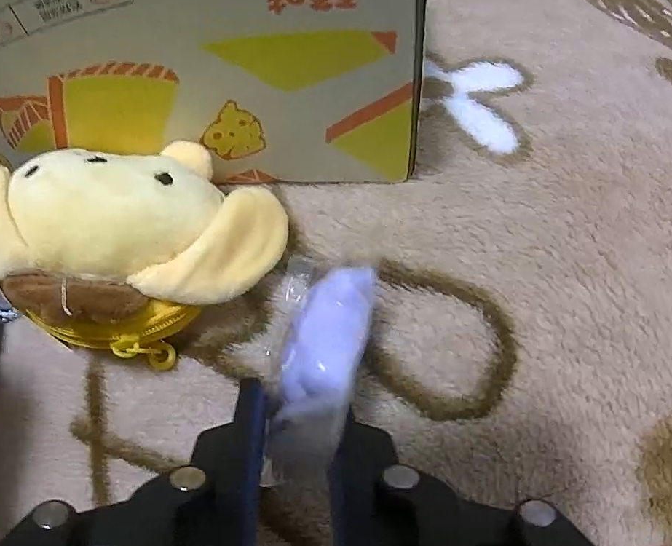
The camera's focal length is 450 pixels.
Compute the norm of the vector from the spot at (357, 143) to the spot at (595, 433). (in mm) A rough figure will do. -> 124
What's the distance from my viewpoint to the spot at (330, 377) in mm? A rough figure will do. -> 107
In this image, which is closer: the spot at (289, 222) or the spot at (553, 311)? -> spot at (553, 311)
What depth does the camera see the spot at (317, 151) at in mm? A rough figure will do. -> 156
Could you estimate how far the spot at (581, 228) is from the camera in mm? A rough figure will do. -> 150
